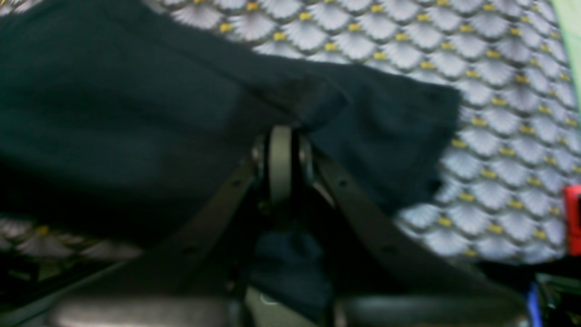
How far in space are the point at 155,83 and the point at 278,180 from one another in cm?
10.2

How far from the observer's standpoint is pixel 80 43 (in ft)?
0.458

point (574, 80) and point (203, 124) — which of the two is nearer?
point (203, 124)

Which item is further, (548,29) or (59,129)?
(548,29)

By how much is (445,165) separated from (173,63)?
0.198 m

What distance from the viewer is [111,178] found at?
129 mm

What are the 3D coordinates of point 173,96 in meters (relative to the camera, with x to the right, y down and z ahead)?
(-0.068, -0.039, 0.143)

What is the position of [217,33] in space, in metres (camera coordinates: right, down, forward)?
(-0.052, -0.091, 0.173)

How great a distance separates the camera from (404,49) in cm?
19.5

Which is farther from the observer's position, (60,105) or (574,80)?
(574,80)

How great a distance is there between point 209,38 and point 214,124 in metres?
0.060

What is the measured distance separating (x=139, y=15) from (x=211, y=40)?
0.147 feet

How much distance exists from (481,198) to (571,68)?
0.503ft

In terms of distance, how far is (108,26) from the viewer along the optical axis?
146mm

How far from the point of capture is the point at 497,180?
188 millimetres

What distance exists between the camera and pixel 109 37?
14.4cm

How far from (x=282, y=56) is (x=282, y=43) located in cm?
1.7

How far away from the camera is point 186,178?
0.444 ft

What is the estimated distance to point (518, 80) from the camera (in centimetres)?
20.2

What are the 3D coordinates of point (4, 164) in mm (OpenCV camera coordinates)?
(-143, 0, 121)

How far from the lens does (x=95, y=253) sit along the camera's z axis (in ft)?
0.443
